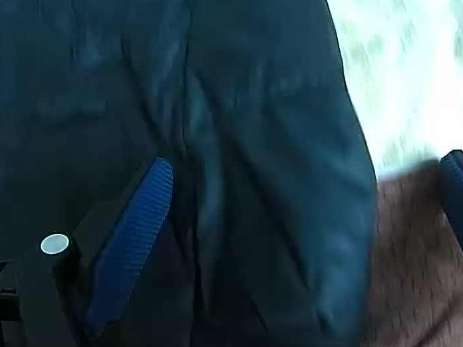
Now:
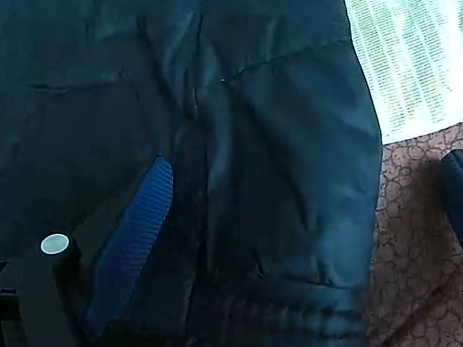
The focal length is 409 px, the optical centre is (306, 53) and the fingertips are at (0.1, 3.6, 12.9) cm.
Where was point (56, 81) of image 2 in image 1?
[44, 109]
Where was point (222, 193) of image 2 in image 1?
[216, 234]
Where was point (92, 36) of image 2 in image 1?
[77, 63]
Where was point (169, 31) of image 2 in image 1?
[155, 61]
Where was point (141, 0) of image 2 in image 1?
[125, 25]
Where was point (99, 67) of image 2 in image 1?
[85, 96]
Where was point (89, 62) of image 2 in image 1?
[75, 90]
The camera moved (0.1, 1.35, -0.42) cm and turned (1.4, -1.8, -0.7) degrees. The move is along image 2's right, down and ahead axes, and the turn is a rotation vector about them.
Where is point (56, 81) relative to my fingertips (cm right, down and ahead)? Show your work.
Match in image 1: (44, 109)
Lens distortion: too large to triangulate
Depth by eye ~ 14.4 cm
Right of the camera ~ -10.2 cm
Down from the camera ~ 1.1 cm
From the fingertips = (right, down, depth) - fingertips = (-10.2, 1.1, 14.4) - (0.1, 3.6, 12.9) = (-10.3, -2.5, 1.5) cm
If I closed now, would that point be between the fingertips? no
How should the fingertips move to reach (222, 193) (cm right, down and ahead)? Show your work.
Match in image 1: (216, 234)
Lens distortion: too large to triangulate
Depth by eye ~ 10.1 cm
Right of the camera ~ -2.2 cm
Down from the camera ~ 3.7 cm
From the fingertips = (right, down, depth) - fingertips = (-2.2, 3.7, 10.1) - (0.1, 3.6, 12.9) = (-2.3, 0.1, -2.8) cm
If I closed now, would that point be between the fingertips? maybe
